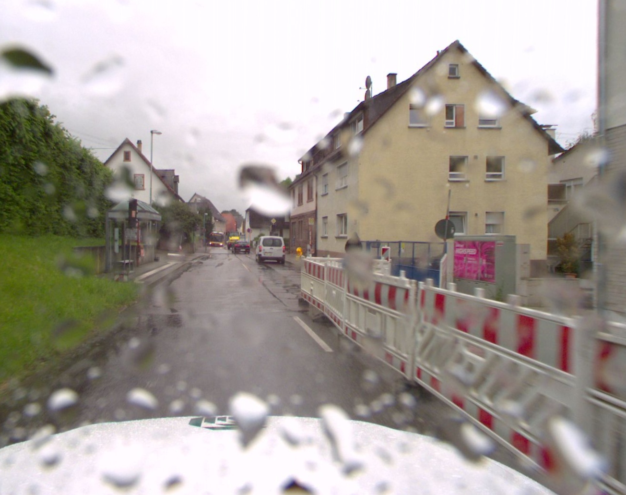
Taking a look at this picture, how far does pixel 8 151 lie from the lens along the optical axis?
11062mm

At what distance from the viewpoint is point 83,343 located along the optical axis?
7171 millimetres

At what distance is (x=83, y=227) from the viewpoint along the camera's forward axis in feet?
66.7

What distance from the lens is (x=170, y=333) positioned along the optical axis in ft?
24.4

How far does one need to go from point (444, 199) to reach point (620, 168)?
57.7 ft

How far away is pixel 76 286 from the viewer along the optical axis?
9.13 metres

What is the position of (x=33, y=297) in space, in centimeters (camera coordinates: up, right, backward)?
(-86, -482, -724)

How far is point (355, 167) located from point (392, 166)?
1.83m

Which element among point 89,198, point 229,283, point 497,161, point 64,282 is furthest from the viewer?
point 497,161

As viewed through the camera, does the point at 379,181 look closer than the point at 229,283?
No

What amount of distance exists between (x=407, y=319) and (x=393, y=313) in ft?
1.18

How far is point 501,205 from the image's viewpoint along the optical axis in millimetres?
26656

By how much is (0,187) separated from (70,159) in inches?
247

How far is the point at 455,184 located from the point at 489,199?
6.40 feet

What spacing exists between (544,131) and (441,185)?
5970 millimetres

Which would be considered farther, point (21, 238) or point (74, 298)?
point (21, 238)

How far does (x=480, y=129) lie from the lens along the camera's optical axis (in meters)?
26.3

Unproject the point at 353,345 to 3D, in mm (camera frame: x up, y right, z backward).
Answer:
(-1346, 485, -6752)

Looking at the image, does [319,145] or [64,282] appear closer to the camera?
[64,282]

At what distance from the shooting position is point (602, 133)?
8.78 meters

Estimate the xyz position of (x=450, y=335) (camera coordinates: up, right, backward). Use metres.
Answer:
(-0.74, 1.11, -4.30)

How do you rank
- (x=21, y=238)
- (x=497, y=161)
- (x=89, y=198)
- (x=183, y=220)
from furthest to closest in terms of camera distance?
(x=183, y=220)
(x=497, y=161)
(x=89, y=198)
(x=21, y=238)

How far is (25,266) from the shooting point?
841cm
